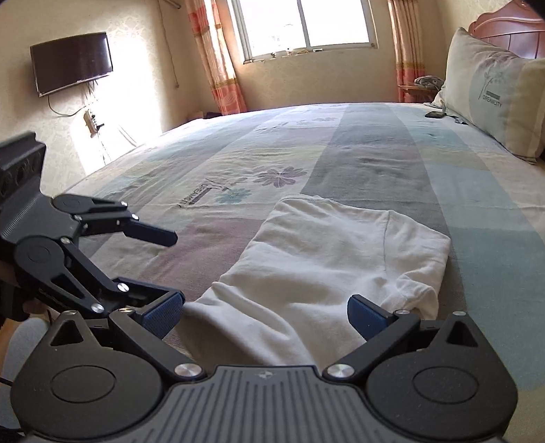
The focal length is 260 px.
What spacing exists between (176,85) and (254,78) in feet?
2.764

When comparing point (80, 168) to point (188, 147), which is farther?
point (80, 168)

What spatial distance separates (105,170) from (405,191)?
1.259 metres

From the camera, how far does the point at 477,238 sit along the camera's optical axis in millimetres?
263

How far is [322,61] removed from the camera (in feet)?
7.033

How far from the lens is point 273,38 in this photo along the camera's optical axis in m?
2.225

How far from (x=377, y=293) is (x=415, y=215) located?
0.191 metres

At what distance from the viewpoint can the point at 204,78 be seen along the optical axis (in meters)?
2.505

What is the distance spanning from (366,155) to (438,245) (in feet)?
1.182

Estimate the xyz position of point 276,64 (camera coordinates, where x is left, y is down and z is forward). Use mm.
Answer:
(-47, -1601, 2299)

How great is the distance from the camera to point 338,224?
0.987 feet

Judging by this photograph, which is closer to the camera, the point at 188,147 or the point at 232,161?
the point at 232,161

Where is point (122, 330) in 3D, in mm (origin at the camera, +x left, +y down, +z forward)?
(47, 34, 67)

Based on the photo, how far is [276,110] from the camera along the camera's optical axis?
1497 mm

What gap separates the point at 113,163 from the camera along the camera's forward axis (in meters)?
1.175

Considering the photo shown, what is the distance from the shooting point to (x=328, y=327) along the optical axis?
0.529ft

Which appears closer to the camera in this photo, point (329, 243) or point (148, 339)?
point (148, 339)

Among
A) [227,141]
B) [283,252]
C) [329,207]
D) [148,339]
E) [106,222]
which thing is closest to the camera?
[148,339]

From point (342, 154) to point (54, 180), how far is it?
1822mm

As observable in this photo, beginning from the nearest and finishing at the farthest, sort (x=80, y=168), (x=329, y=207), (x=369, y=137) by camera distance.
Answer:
1. (x=329, y=207)
2. (x=369, y=137)
3. (x=80, y=168)

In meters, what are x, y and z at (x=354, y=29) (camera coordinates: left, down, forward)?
(-0.796, -1.867, 1.915)

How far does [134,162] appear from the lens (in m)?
0.991
